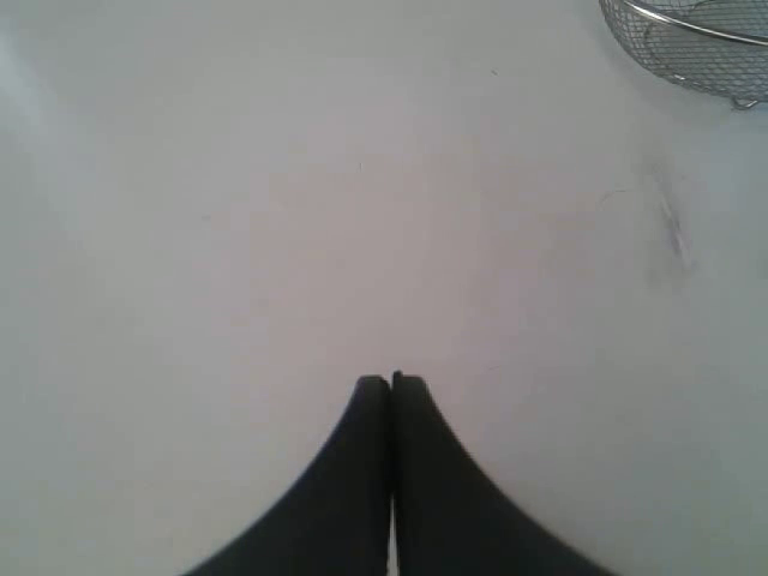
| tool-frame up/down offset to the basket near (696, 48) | up 2.6 inches |
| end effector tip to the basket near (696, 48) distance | 11.5 inches |
